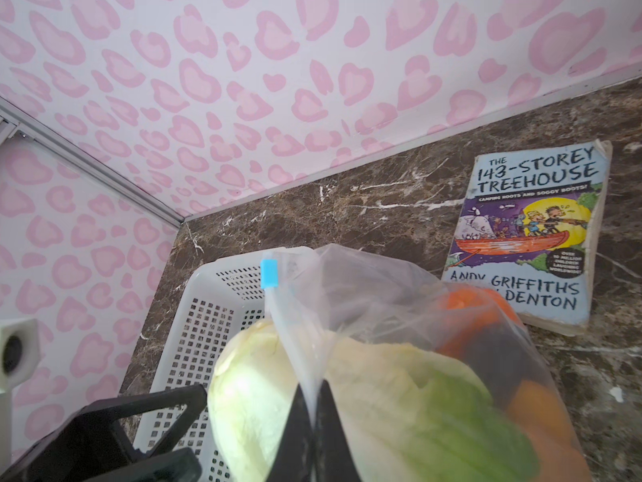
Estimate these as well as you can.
[request] Can you tell how much farther the camera is from pixel x=127, y=443 than from pixel x=275, y=444?
1: 5.1 cm
2: 8.1 cm
3: 2.0 cm
4: 3.2 cm
[reply] 2
[request] For this photo, is pixel x=589, y=324 or pixel x=136, y=323 closer to the camera?
1: pixel x=136, y=323
2: pixel x=589, y=324
[reply] 2
[request] Guess how far pixel x=308, y=94 is from the lens.
1: 109.9 cm
2: 45.7 cm
3: 70.9 cm
[reply] 2
